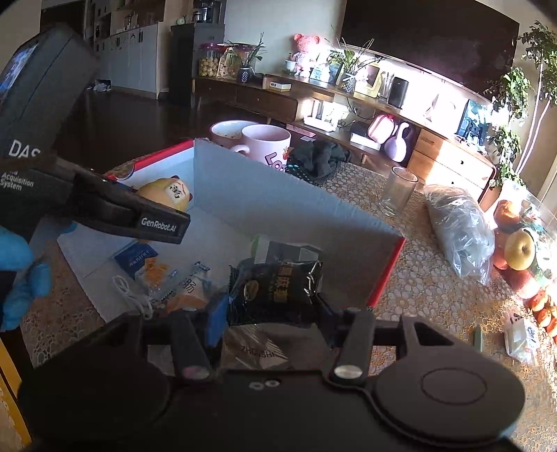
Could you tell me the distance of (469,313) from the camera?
0.937ft

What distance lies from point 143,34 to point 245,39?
1.436m

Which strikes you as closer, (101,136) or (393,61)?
(393,61)

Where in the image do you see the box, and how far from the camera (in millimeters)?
(265, 205), 293 millimeters

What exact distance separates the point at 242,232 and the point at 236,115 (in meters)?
2.077

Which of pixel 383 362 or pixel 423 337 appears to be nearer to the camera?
pixel 423 337

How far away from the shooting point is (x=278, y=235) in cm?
30.2

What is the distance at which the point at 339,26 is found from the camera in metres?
1.369

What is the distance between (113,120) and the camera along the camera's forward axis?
204.8 cm

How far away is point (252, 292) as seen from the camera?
0.453 ft

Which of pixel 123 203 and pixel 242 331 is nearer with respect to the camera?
pixel 123 203

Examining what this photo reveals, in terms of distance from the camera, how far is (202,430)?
3.8cm

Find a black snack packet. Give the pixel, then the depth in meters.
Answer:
[279, 285], 0.136 meters

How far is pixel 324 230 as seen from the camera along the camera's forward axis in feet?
0.857

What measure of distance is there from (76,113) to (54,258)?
3370 millimetres

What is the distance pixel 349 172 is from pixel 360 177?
0.088 ft

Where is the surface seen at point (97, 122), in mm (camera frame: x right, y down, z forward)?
(-1805, -1188, 2009)

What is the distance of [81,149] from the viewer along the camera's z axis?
62.22 inches

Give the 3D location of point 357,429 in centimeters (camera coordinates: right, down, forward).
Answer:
(1.7, 3.8, 3.9)
